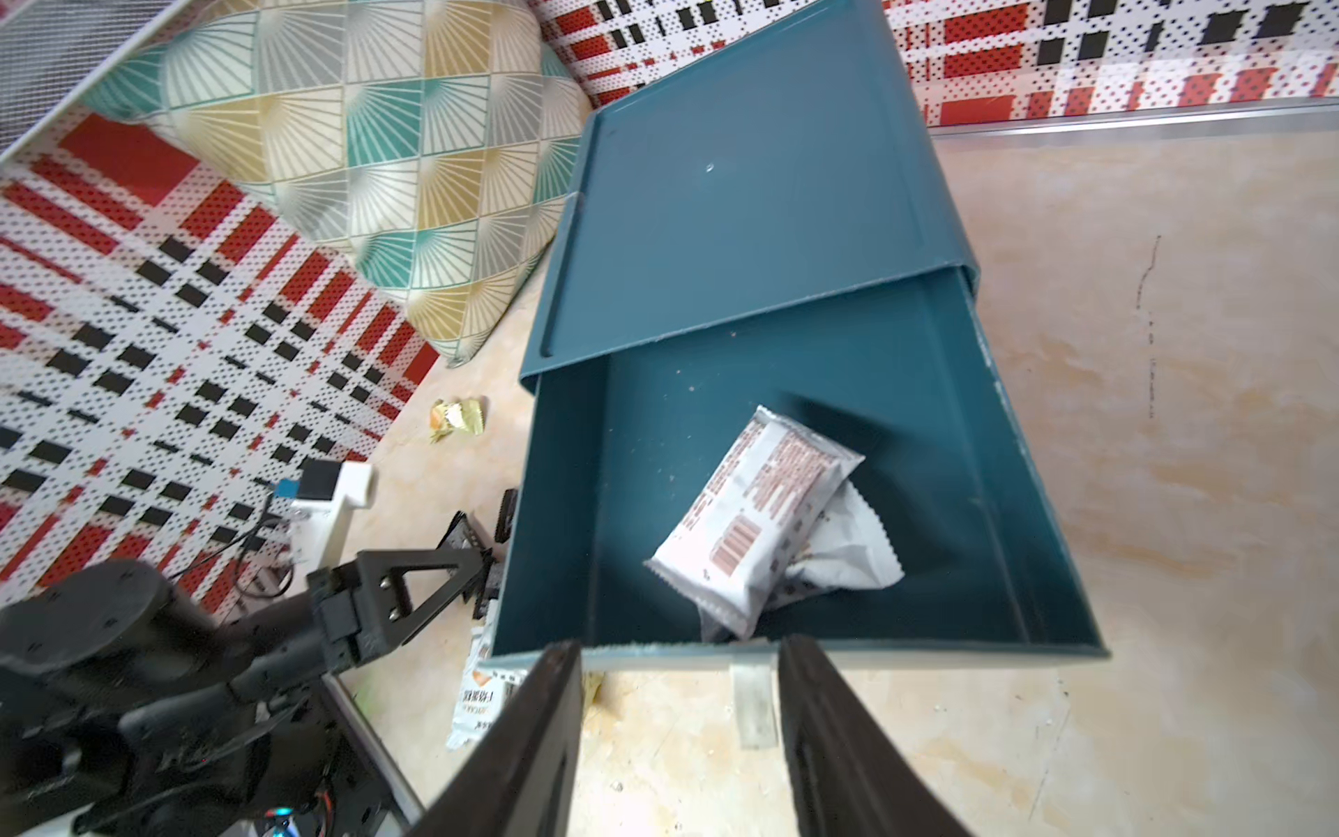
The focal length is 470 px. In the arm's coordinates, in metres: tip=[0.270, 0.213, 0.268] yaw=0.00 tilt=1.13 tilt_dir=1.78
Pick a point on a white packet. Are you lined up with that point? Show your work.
White packet: pixel (722, 559)
Going straight down, the gripper lands at: (767, 714)
Offset right in the picture ~ -0.011 m
Offset up in the picture ~ 0.048 m
Picture right, in the arm's axes = (cos(yaw), sin(yaw)) = (cos(0.00), sin(0.00)) = (1.000, 0.000)
Picture up, in the arm's axes = (-sin(yaw), cos(yaw)) = (0.000, 1.000)
Move = offset right * picture right + offset up * picture up = -0.011 * (1.000, 0.000) + 0.048 * (0.000, 1.000) = (-0.011, 0.048) m
Goal = tip + move = (0.270, 0.213) + (-0.011, 0.048) = (0.259, 0.261) m
Distance to move = sqrt((-0.011)**2 + 0.048**2) = 0.049 m
Lined up (within 0.02 m)? 0.049 >= 0.02, so no
